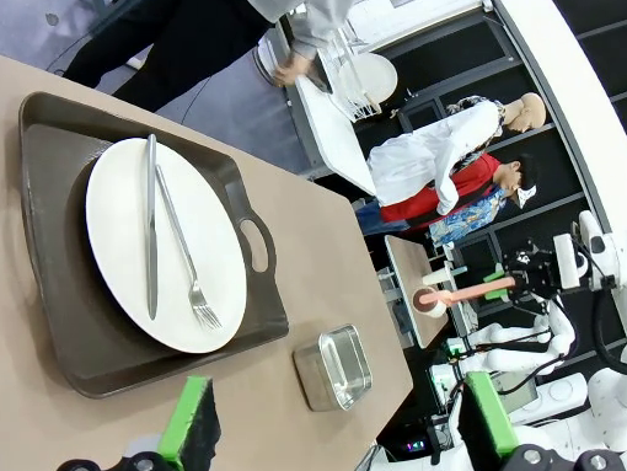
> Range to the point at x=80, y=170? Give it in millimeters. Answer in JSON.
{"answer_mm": 415}
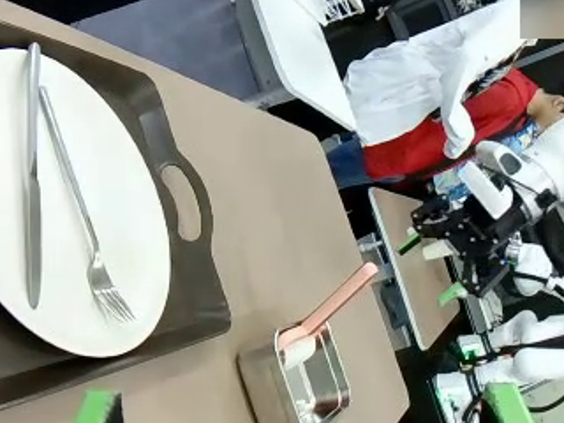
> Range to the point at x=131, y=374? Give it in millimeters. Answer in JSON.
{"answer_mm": 506}
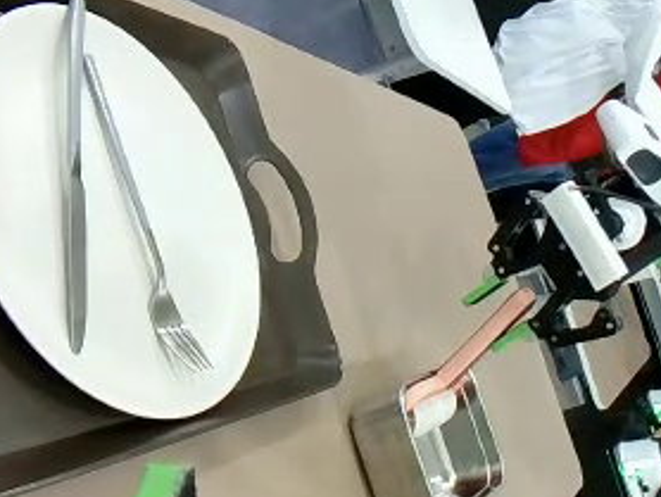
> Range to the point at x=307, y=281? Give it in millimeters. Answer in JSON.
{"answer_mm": 660}
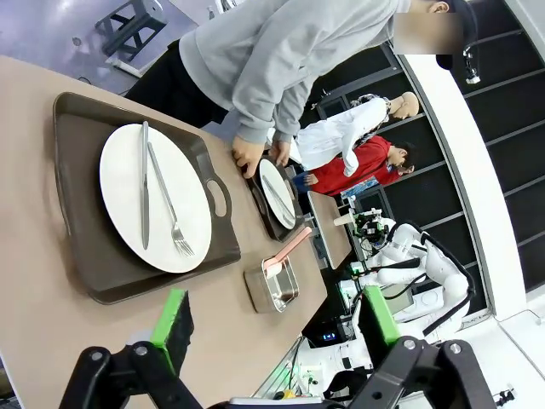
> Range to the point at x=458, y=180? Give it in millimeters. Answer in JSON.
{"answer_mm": 3747}
